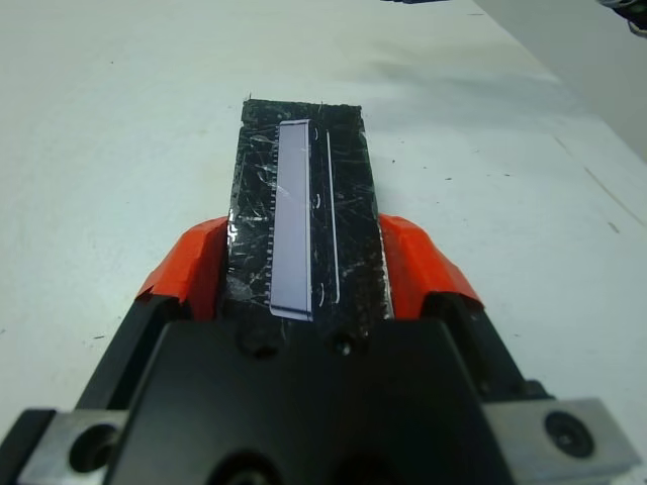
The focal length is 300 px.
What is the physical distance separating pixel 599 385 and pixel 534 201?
104mm

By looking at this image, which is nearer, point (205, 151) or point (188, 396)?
point (188, 396)

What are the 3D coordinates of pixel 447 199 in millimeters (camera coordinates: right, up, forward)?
(82, 32, 175)

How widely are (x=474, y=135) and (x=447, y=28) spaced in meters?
0.19

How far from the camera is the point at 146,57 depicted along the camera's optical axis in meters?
0.25

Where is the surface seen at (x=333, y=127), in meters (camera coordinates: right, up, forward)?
(0.013, 0.062, 0.148)

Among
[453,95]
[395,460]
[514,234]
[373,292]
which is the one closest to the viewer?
[395,460]

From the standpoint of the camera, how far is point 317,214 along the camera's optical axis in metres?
0.12

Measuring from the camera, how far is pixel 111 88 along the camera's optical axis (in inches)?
8.53

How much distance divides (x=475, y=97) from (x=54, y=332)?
30.9 centimetres

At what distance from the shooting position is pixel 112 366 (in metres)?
0.06

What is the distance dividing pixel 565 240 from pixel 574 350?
0.06 metres

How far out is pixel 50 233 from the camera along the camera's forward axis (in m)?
0.15

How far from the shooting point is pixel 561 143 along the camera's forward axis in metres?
0.21

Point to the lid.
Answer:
(349, 172)

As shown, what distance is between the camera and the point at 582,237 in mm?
164

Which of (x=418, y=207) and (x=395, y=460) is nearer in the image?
(x=395, y=460)

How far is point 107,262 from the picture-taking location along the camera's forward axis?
0.14 metres
